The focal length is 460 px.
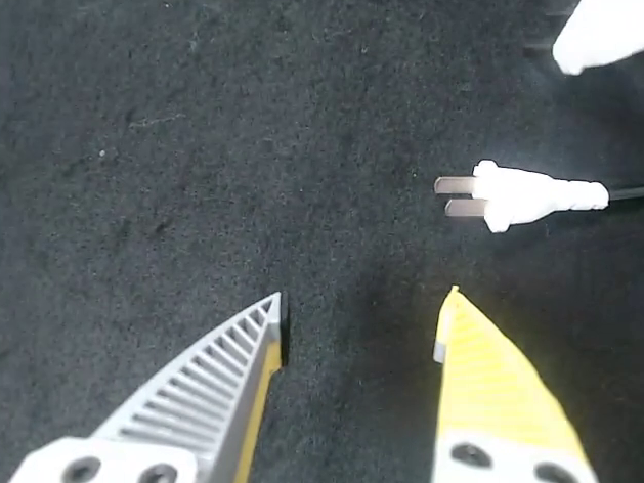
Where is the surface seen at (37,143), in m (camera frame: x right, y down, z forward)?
(-0.106, -0.036, 0.171)

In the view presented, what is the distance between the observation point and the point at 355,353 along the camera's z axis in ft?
0.52

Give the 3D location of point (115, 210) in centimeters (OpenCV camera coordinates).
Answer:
(-7.5, -1.1, 16.7)

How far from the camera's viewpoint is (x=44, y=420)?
16.2 centimetres

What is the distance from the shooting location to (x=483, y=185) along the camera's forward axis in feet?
0.48

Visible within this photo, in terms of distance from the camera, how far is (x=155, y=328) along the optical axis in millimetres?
162

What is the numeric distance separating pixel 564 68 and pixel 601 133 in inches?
1.00

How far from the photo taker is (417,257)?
0.16 metres

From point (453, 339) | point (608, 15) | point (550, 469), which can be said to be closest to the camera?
point (550, 469)

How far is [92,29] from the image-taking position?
17.3cm

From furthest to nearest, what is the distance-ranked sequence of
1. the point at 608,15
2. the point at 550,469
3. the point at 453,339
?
the point at 608,15 → the point at 453,339 → the point at 550,469

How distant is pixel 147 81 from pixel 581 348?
0.575 feet

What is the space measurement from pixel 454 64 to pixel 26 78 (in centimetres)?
15.9

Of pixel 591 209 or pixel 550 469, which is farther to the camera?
pixel 591 209

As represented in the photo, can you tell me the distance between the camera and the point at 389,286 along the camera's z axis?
15.8 centimetres

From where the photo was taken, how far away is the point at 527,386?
8.7 cm

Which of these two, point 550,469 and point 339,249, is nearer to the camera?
point 550,469

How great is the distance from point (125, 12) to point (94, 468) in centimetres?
16.3

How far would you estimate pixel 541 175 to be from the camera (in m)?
0.15

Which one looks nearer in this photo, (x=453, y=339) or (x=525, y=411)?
(x=525, y=411)

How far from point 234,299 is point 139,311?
0.03m

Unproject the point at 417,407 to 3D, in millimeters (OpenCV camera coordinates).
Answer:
(31, 54, 154)

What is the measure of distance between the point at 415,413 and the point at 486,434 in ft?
0.27
